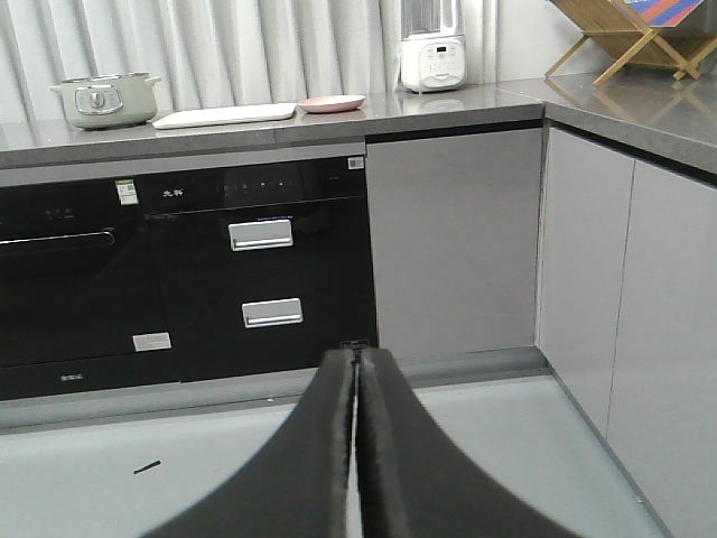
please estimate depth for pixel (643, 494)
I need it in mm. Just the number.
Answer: 1132
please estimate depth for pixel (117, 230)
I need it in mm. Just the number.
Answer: 1465
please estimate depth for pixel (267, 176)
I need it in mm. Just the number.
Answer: 1445
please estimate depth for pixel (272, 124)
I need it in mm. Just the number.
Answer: 1436
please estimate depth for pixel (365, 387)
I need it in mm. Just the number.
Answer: 99
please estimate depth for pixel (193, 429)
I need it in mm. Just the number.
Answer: 1615
